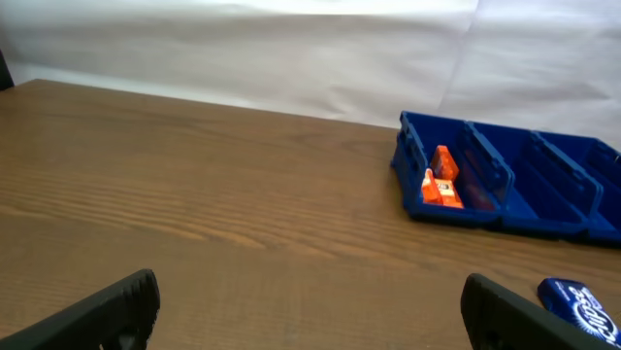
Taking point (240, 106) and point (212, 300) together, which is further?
point (240, 106)

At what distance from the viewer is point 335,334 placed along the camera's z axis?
0.836ft

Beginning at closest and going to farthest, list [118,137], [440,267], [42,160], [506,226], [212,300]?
1. [212,300]
2. [440,267]
3. [506,226]
4. [42,160]
5. [118,137]

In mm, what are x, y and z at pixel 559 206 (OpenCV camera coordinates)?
(319, 38, 388)

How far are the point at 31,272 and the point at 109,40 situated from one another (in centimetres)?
45.9

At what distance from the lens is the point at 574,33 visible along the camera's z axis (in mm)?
499

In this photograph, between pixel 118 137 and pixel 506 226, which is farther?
pixel 118 137

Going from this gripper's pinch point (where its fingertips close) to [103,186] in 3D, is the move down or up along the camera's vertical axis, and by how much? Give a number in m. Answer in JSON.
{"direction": "up", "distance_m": 0.023}

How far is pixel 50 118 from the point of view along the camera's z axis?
50.2 cm

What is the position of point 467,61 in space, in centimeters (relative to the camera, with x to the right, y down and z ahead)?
(27.9, -19.4, 53.2)

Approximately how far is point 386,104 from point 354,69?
9.0cm

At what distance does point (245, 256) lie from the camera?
12.27 inches

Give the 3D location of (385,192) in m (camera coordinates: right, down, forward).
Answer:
(0.112, 0.022, 0.429)

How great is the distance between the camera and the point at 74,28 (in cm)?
56.1

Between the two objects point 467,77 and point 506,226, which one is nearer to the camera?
point 506,226

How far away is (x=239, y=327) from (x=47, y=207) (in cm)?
25.8

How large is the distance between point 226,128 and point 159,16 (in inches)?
8.93

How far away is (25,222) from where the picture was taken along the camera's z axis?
318mm

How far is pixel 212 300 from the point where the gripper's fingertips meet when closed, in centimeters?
20.2

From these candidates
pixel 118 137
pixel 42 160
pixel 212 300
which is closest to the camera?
pixel 212 300

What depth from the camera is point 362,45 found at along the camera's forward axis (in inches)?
20.98

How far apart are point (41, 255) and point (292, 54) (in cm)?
44.9

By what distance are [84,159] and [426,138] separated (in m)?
0.488

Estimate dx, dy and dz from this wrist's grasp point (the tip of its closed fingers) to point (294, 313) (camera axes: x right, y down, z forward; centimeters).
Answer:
(-0.8, 8.1, 17.0)

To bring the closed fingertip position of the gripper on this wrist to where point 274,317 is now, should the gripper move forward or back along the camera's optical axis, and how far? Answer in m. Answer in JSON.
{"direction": "forward", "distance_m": 0.165}

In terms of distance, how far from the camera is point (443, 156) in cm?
44.4

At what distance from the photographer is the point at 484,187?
0.384 metres
